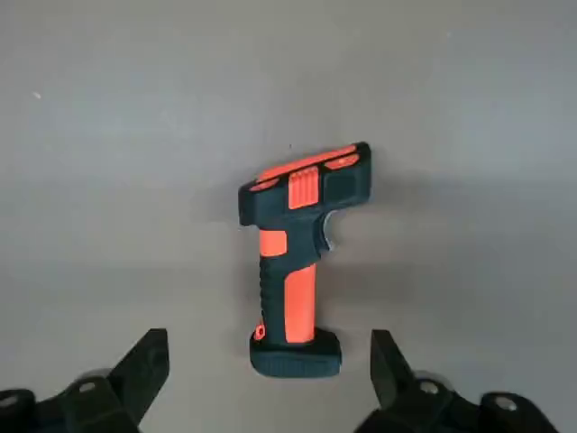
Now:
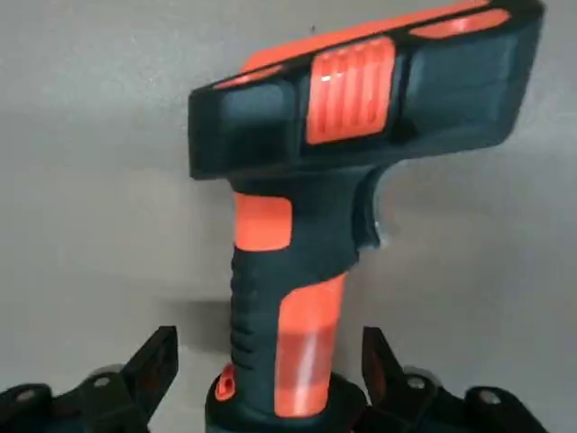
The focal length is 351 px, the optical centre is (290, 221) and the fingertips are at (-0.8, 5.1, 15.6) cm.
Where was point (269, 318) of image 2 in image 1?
[279, 289]
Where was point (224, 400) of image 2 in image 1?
[259, 339]
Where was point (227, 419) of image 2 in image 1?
[260, 345]
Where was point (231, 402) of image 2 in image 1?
[263, 339]
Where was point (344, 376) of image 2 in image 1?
[325, 329]
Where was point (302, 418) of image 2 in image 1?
[300, 342]
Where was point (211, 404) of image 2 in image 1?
[252, 342]
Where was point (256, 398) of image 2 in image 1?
[276, 333]
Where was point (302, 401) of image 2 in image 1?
[299, 333]
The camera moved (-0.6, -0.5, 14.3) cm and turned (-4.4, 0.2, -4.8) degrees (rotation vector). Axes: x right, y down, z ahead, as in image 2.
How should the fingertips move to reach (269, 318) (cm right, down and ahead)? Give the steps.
In image 1: (279, 289)
Lens distortion: small
Corrected for the turn = (279, 289) rotated by (4.4, -0.2, 4.8) degrees = (273, 260)
Parallax in y = 260 − 318 = -58 px
Pixels from centre = 260 − 221 = 39 px
Depth = (focal length × move down − pixels from centre × move ahead) / parallax = (351 × (-0.5) − 39 × 14.3) / (-58) = (-175.5 − 557.7) / (-58) = -733.2 / (-58) = 12.6 cm
Right of the camera = (x − centre x) × depth / focal length = (269 − 290) × 12.6 / 351 = -0.8 cm
Down from the camera = (y − centre y) × depth / focal length = (318 − 221) × 12.6 / 351 = 3.5 cm
Offset = (right, down, depth) − fingertips = (-0.8, 3.5, 12.6) − (-0.8, 5.1, 15.6) = (0.0, -1.6, -3.0) cm
Between the fingers? no
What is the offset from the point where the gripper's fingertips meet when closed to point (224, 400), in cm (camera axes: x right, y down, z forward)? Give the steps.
In image 1: (259, 339)
Lens distortion: small
Corrected for the turn = (259, 339) rotated by (4.4, -0.2, 4.8) degrees = (250, 307)
Parallax in y = 307 − 400 = -93 px
Pixels from centre = 307 − 221 = 86 px
Depth = (focal length × move down − pixels from centre × move ahead) / parallax = (351 × (-0.5) − 86 × 14.3) / (-93) = (-175.5 − 1229.8) / (-93) = -1405.3 / (-93) = 15.1 cm
Right of the camera = (x − centre x) × depth / focal length = (224 − 290) × 15.1 / 351 = -2.8 cm
Down from the camera = (y − centre y) × depth / focal length = (400 − 221) × 15.1 / 351 = 7.7 cm
Offset = (right, down, depth) − fingertips = (-2.8, 7.7, 15.1) − (-0.8, 5.1, 15.6) = (-2.0, 2.6, -0.5) cm
Between the fingers? no
